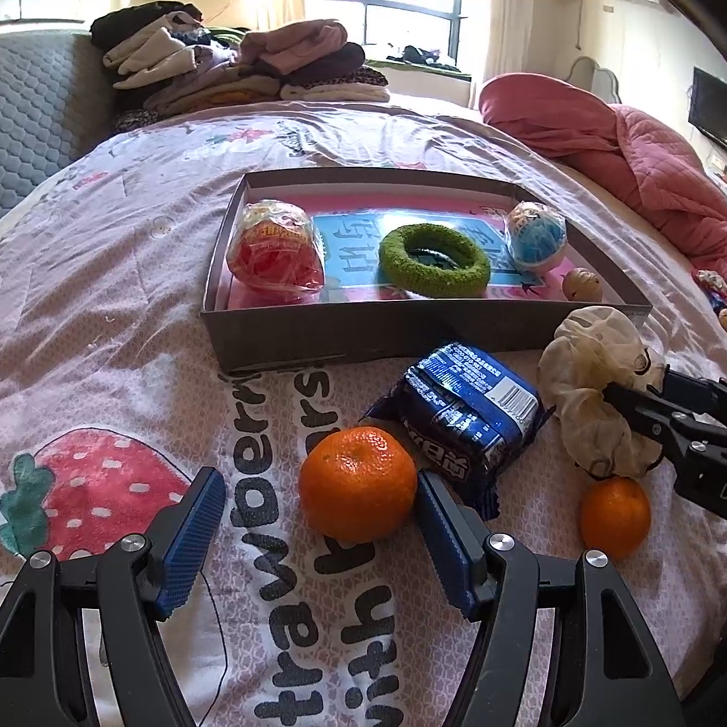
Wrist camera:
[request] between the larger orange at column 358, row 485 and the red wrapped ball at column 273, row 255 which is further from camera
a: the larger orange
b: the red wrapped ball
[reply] b
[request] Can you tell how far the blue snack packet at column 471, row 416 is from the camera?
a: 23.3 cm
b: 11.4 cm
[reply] b
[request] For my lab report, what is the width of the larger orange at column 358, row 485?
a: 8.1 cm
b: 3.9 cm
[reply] b
